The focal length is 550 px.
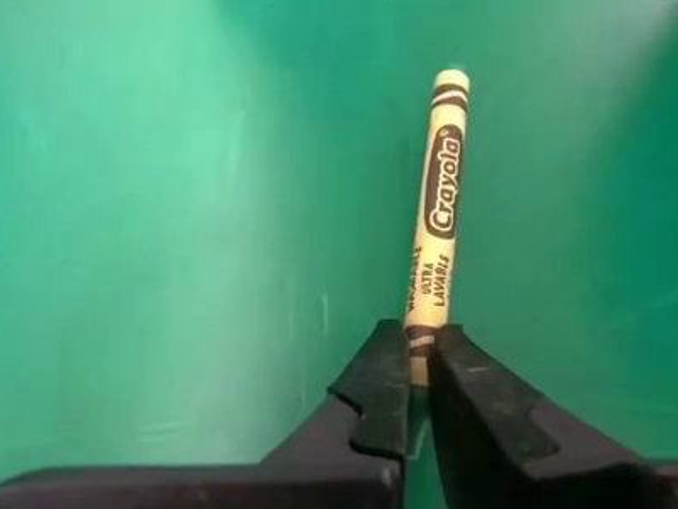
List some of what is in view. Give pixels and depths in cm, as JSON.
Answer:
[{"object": "yellow crayon", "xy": [437, 198], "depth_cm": 11.7}]

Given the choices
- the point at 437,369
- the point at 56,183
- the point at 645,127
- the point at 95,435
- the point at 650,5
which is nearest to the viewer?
the point at 437,369

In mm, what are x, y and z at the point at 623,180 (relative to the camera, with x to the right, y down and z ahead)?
(81, -21, 152)

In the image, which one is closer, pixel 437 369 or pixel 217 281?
pixel 437 369

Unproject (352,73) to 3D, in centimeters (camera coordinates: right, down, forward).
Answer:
(0.4, -5.4, 16.5)

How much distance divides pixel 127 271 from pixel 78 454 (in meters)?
0.040

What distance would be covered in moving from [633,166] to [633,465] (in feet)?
0.452

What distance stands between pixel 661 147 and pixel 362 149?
0.299 ft

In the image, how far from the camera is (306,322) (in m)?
0.127

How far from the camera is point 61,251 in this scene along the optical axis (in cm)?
13.2

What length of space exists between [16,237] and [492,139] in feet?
0.409

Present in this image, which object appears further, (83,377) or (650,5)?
(650,5)

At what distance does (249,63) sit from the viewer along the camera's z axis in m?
0.164

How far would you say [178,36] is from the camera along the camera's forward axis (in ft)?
0.552

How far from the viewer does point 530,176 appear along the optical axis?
0.494 feet

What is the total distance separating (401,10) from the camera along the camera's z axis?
0.592ft

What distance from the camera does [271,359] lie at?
122 mm

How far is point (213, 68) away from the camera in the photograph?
163 mm
